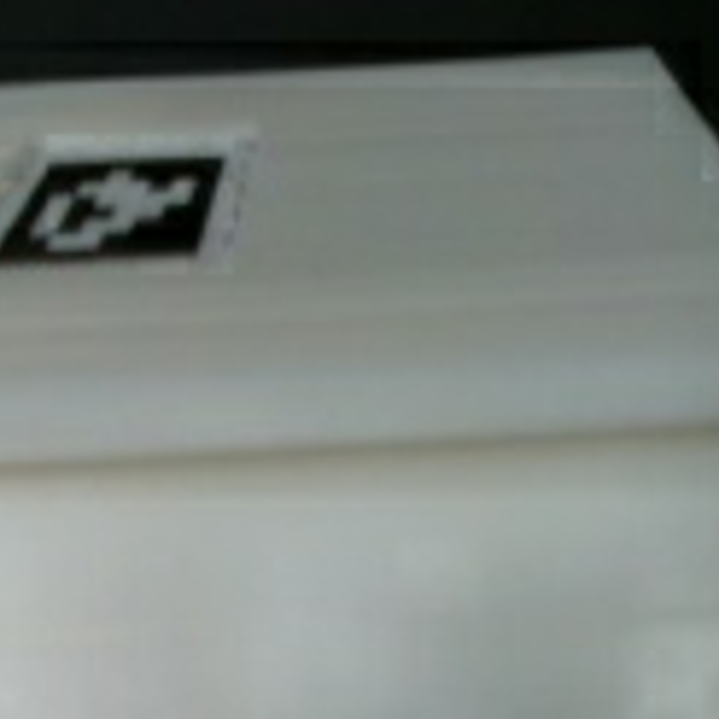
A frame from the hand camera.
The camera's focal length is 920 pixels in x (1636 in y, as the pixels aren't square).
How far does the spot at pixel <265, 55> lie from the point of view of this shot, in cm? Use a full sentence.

The camera is separated from the spot at pixel <265, 55> by 12.1 cm.

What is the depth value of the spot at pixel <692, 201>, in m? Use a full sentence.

The camera sees the spot at pixel <692, 201> at a depth of 0.069 m.

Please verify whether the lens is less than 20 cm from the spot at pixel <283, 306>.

Yes.

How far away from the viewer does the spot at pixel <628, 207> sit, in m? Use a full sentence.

The spot at pixel <628, 207> has a depth from the camera of 0.069 m.

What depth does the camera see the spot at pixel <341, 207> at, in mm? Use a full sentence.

The camera is separated from the spot at pixel <341, 207> by 75 mm.

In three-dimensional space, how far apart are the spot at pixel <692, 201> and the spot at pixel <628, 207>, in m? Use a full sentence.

The spot at pixel <692, 201> and the spot at pixel <628, 207> sit about 0.005 m from each other.

